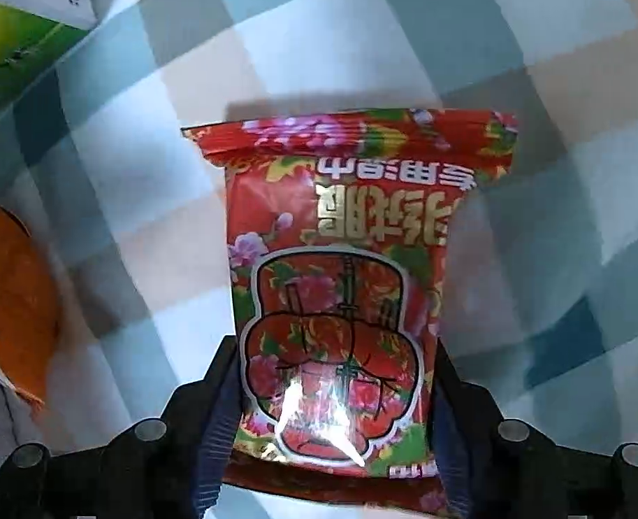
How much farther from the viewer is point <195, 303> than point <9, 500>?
Close to 8 cm.
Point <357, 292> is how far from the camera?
Close to 9 cm.
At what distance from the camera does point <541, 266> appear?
That's 11 cm.
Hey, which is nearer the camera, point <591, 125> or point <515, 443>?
Pretty sure it's point <515, 443>.
